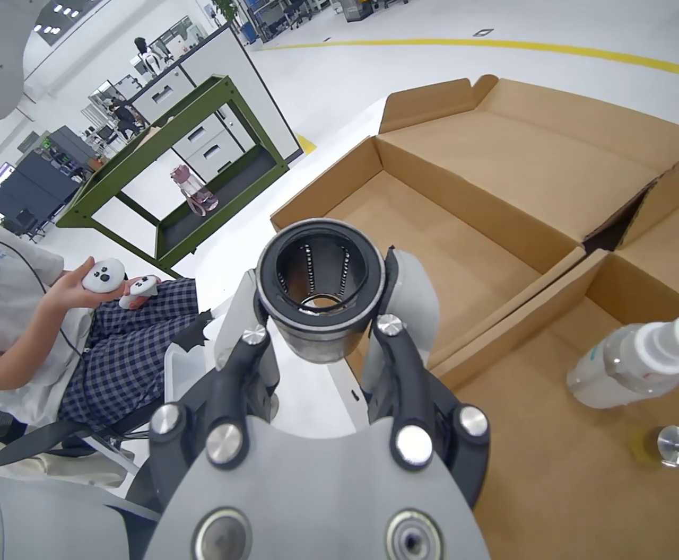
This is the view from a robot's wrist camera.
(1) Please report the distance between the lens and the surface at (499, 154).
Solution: 28.8 centimetres
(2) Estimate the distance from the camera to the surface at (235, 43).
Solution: 146.5 centimetres
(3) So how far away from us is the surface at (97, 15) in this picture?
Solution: 393.8 centimetres
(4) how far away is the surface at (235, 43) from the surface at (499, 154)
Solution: 186.9 centimetres
